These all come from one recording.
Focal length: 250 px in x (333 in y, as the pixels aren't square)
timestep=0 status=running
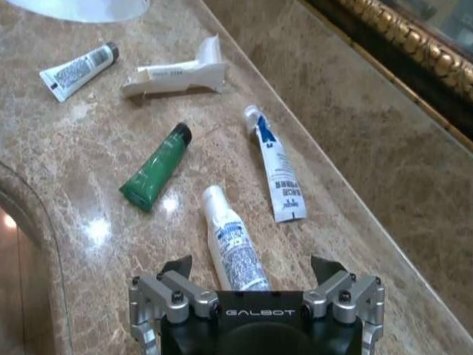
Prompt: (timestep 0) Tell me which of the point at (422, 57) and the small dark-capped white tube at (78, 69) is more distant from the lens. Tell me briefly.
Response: That would be the small dark-capped white tube at (78, 69).

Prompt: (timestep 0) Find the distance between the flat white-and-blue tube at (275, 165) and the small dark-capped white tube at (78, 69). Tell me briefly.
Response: The distance is about 0.284 m.

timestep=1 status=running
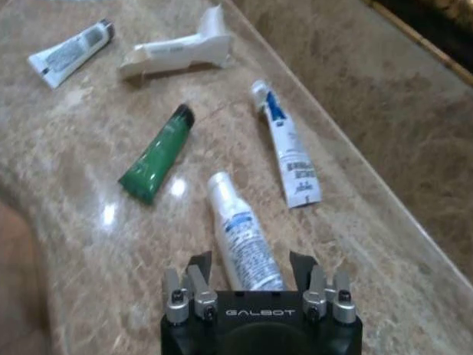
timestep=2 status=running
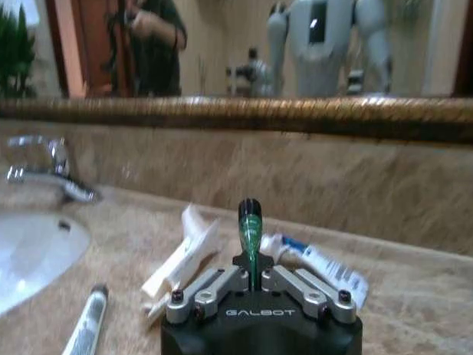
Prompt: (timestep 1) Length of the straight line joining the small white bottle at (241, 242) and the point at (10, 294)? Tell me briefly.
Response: approx 1.105 m

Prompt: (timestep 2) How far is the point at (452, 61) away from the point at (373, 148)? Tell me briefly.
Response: I'd say 1.473 m.

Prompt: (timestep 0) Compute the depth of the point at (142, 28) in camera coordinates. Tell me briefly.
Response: 0.489 m.

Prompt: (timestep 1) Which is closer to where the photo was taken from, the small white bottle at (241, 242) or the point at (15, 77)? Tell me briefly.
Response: I'd say the small white bottle at (241, 242).

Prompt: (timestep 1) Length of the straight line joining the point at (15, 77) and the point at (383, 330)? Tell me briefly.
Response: I'd say 0.449 m.

